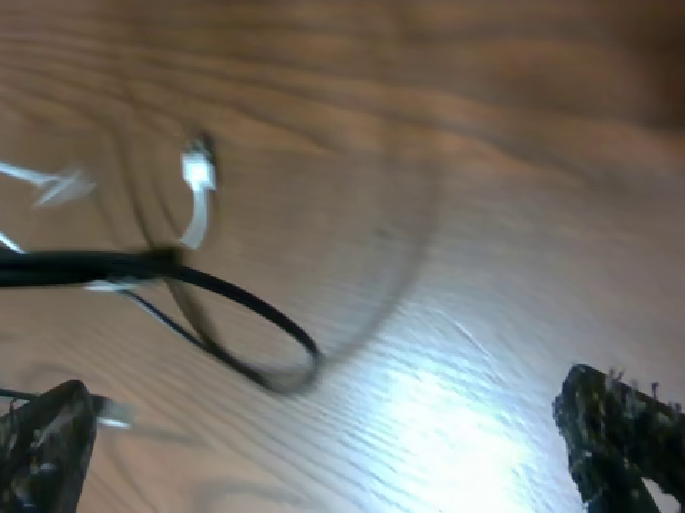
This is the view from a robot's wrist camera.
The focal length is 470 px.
(1) Range to the spot at 639,106?
[A] 163 mm
[B] 108 mm
[C] 72 mm
Solution: A
(2) Seen from the camera, which is farther off, the spot at 532,199 or the spot at 159,133?
[A] the spot at 159,133
[B] the spot at 532,199
Solution: A
(3) depth of the spot at 225,159
[A] 252 mm
[B] 401 mm
Solution: A
(4) Please determine how far apart the spot at 110,77 and the spot at 159,133 are.
[A] 130 mm
[B] 28 mm
[C] 61 mm
Solution: C
(5) Distance from the spot at 639,106 to the spot at 232,56?
[A] 384 mm
[B] 187 mm
Solution: B
(6) What's the distance from my viewpoint to the spot at 110,77?
[A] 518 mm
[B] 292 mm
Solution: B
(7) Compared with the spot at 232,56, is the spot at 486,215 farther from the camera?
[A] No
[B] Yes
Solution: A
(8) How far is the spot at 225,159 from the spot at 532,199?
[A] 157 mm
[B] 295 mm
Solution: A
